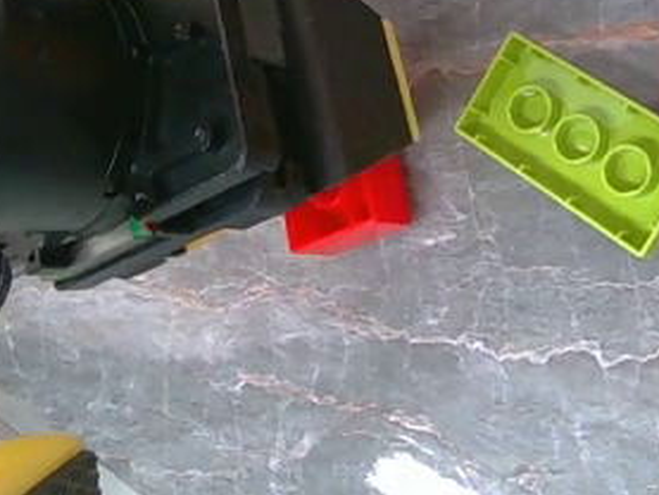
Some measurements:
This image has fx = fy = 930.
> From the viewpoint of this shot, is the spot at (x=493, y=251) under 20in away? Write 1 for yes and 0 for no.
1
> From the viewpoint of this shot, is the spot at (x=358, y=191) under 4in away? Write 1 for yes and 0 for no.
0
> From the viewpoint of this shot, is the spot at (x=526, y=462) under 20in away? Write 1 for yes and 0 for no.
1
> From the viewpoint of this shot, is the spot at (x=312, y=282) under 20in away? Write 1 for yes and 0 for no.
1
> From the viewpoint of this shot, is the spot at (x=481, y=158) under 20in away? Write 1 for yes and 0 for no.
1
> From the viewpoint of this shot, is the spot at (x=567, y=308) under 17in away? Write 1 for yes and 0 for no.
1
